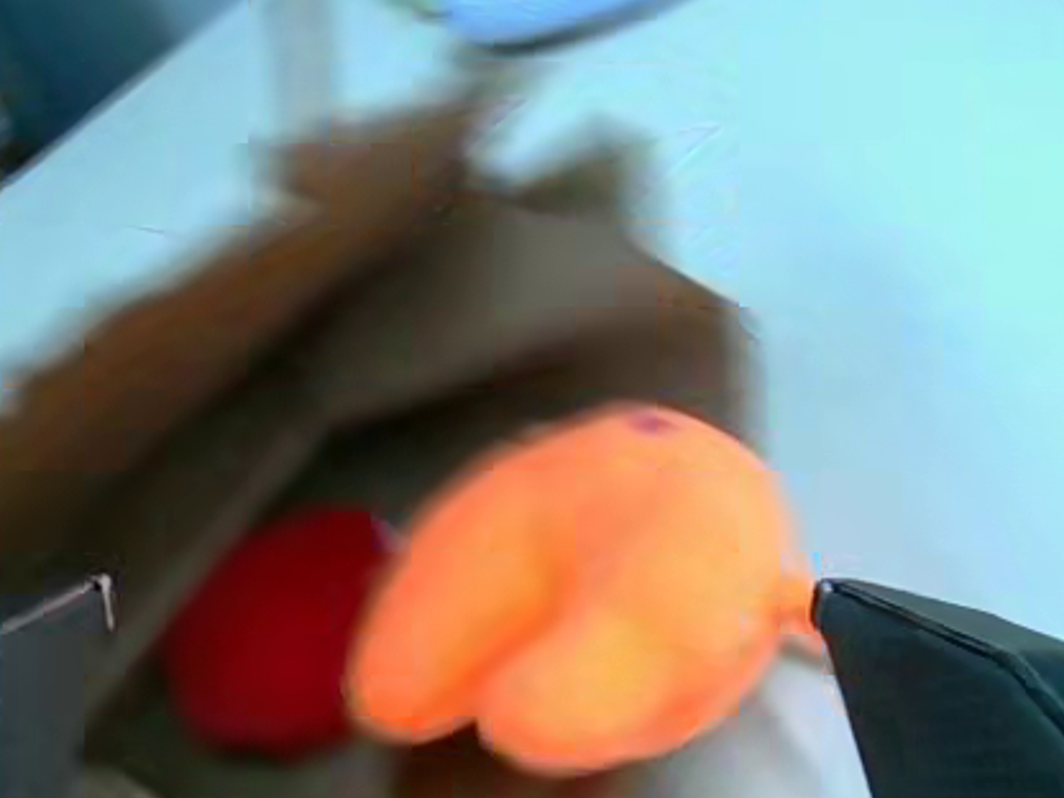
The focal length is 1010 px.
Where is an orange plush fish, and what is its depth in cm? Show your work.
Location: (579, 592)
Opposite edges: (347, 677), (793, 528)
Apparent span = √((793 − 347)² + (677 − 528)²) = 470 px
Actual span ≈ 9.0 cm
Depth = focal length × actual span / apparent span = 1010 × 9.0 / 470 = 19.3 cm
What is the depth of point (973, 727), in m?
0.076
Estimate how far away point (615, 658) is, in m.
0.172
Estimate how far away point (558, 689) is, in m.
0.172
